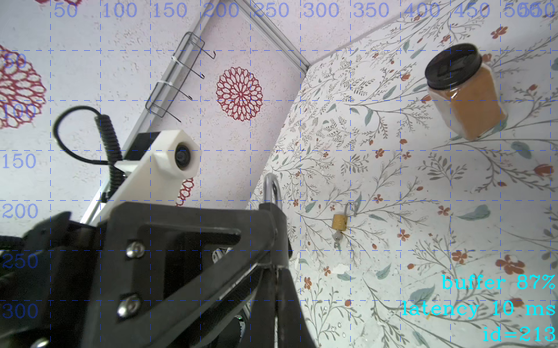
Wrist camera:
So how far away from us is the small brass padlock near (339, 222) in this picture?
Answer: about 336 millimetres
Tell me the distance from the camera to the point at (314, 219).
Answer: about 394 millimetres
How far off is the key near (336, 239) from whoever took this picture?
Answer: about 332 millimetres
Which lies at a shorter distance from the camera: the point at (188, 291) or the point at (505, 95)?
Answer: the point at (188, 291)
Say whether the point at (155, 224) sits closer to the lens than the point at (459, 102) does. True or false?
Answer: true
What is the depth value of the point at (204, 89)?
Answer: about 628 millimetres
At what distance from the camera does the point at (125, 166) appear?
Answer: about 147 millimetres
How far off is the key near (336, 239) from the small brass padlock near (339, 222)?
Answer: about 26 millimetres
